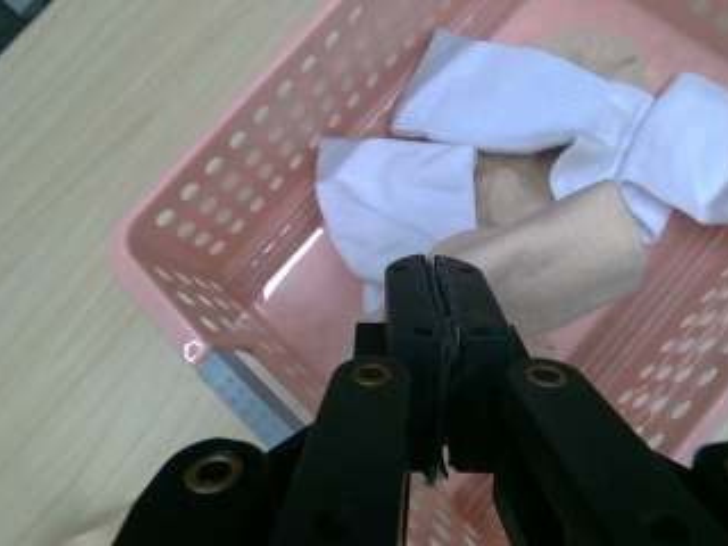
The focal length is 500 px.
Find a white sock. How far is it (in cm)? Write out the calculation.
Pixel: (394, 185)
Opposite edges: (326, 225), (476, 225)
Apparent size = 476 - 326 = 150 px
True size ≈ 7.3 cm
Distance = focal length * true size / apparent size = 500 * 7.3 / 150 = 24.3 cm
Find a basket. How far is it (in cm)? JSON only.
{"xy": [235, 274], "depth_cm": 26.9}
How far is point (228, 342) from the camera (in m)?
0.20
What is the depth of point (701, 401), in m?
0.17
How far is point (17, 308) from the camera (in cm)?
28.5
